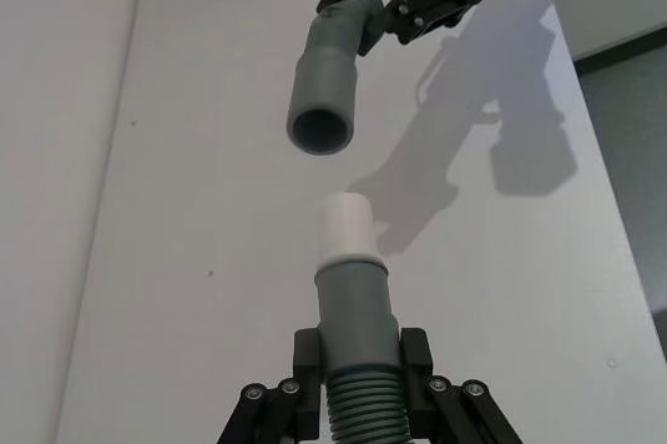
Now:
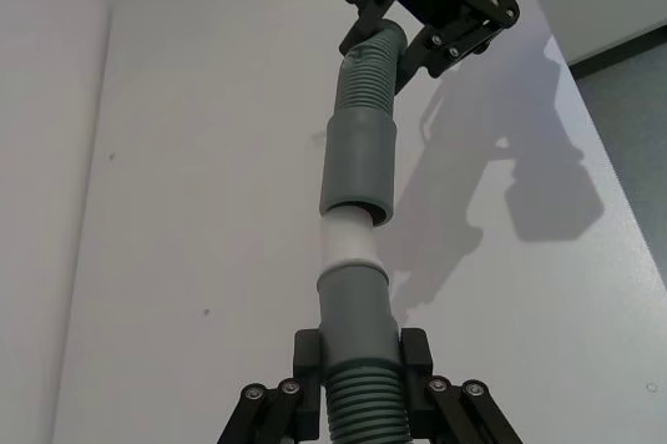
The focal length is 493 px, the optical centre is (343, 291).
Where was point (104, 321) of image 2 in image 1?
[116, 277]
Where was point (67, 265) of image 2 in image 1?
[86, 223]
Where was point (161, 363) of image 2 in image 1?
[165, 318]
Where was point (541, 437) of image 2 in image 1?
[504, 404]
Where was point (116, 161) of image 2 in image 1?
[136, 128]
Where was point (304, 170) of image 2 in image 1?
hidden
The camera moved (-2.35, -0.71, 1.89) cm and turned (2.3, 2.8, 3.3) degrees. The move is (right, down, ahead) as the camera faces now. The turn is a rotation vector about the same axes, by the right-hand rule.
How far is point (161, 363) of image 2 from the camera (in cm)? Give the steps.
In image 1: (165, 318)
Lens distortion: small
Corrected for the turn = (165, 318) rotated by (-2.3, -2.8, -3.3) degrees = (139, 350)
Shift in x = 139 - 161 = -22 px
Pixels from centre = 139 - 343 = -204 px
Depth = (focal length * move right - pixels from centre * move ahead) / shift = (493 * (-2.35) - (-204) * 1.89) / (-22) = (-1158.55 - (-385.56)) / (-22) = -772.99 / (-22) = 35.1 cm
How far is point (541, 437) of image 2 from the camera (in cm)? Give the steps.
In image 1: (504, 404)
Lens distortion: small
Corrected for the turn = (504, 404) rotated by (-2.3, -2.8, -3.3) degrees = (486, 414)
Shift in x = 486 - 541 = -55 px
Pixels from centre = 486 - 343 = 143 px
Depth = (focal length * move right - pixels from centre * move ahead) / shift = (493 * (-2.35) - 143 * 1.89) / (-55) = (-1158.55 - 270.27) / (-55) = -1428.82 / (-55) = 26.0 cm
